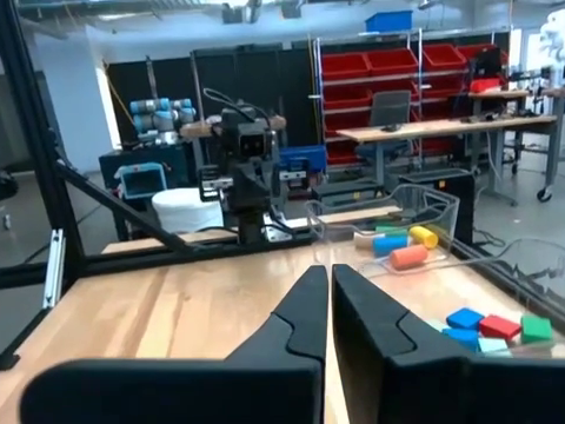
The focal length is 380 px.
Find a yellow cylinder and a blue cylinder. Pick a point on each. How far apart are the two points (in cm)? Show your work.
Yellow cylinder: at (420, 233), depth ~ 74.6 cm
Blue cylinder: at (386, 245), depth ~ 71.9 cm
Offset in the image plane ~ 7.7 cm
Depth offset = 74.6 - 71.9 = 2.7 cm
Straight-line distance = sqrt(offset in the image plane**2 + depth offset**2) = sqrt(7.7**2 + 2.7**2) = 8.2 cm
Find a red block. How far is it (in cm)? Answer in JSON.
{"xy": [496, 328], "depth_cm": 45.1}
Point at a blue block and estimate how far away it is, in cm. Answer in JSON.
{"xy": [465, 318], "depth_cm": 47.7}
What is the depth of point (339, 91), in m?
3.872
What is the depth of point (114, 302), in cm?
65.8
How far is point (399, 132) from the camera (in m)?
3.212
